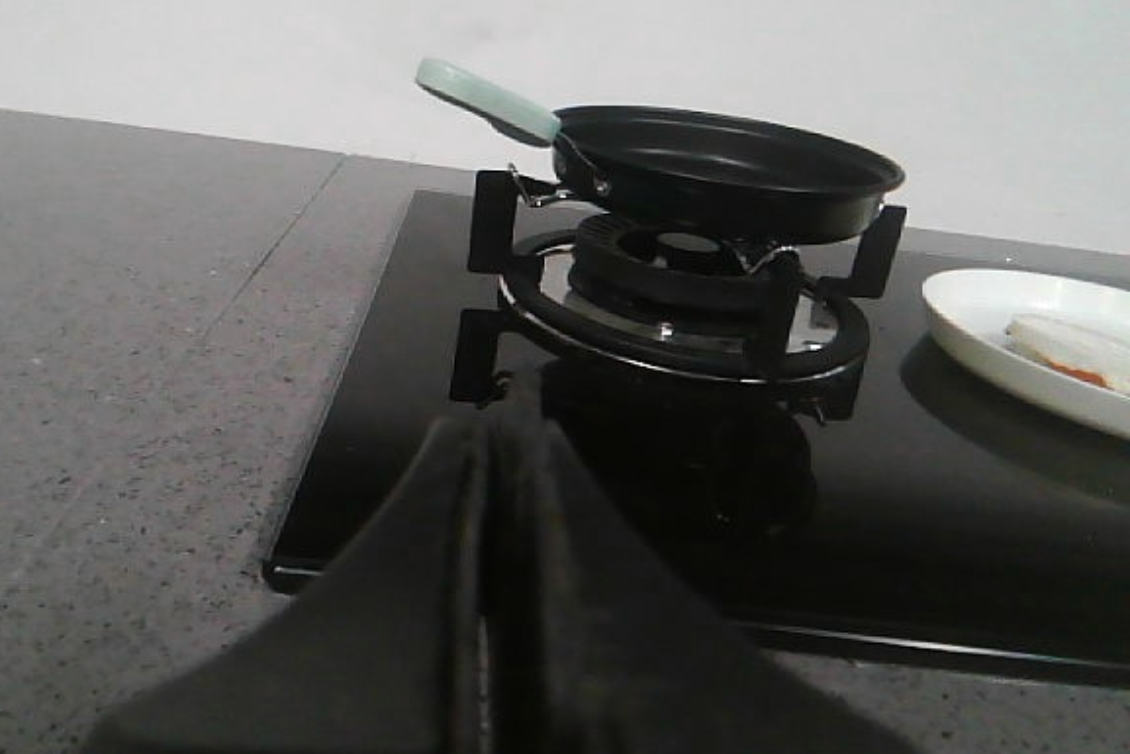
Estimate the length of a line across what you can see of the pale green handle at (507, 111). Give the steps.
Physical size: about 6.0 cm
Edge pixels: (419, 67), (555, 135)
Size in the image = sqrt((555 - 419)^2 + (135 - 67)^2) = 152 px
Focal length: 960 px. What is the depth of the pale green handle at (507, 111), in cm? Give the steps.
Depth = focal length * physical size / size in the image = 960 * 6.0 / 152 = 37.9 cm
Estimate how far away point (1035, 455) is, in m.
0.374
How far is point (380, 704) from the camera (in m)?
0.061
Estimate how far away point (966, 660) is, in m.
0.254
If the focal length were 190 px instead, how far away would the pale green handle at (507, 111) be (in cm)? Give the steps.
Depth = focal length * physical size / size in the image = 190 * 6.0 / 152 = 7.5 cm
